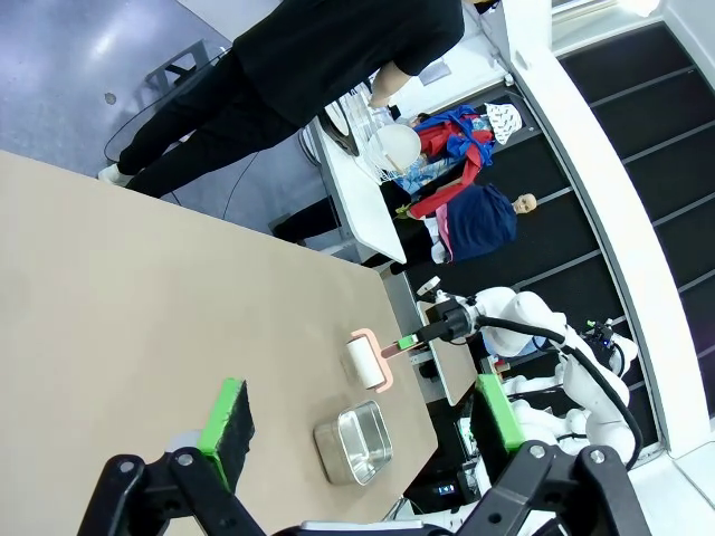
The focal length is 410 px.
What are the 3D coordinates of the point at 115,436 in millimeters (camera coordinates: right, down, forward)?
(-233, 157, 323)

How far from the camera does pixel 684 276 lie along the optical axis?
232.4cm

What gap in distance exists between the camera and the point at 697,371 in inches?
86.04

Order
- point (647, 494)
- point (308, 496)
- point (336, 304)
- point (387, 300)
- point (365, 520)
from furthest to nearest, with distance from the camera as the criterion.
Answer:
point (647, 494) → point (387, 300) → point (336, 304) → point (365, 520) → point (308, 496)

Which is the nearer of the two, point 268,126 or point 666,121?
point 268,126

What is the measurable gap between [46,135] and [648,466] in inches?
153.94

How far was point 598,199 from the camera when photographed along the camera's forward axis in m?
2.641

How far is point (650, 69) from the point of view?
8.108 feet

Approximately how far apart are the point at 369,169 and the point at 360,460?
1.320 m

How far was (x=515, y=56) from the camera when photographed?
117.00 inches

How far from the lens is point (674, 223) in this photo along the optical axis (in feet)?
7.814

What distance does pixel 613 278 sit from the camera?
2624 mm

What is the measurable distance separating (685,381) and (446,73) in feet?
10.553

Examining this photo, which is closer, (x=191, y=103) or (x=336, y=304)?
(x=336, y=304)

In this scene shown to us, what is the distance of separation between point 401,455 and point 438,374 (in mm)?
1169

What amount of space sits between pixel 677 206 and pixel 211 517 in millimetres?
3425

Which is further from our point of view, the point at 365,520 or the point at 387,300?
the point at 387,300

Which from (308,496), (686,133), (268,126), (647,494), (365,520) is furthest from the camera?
(686,133)

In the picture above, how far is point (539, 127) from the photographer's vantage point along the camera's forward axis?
2938mm

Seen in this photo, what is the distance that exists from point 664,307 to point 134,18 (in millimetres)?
4032

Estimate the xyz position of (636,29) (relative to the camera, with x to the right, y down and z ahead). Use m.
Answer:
(2.505, -2.195, 2.519)

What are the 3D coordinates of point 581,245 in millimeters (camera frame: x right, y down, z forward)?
(1703, -222, 2751)

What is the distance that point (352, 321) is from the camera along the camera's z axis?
948 millimetres
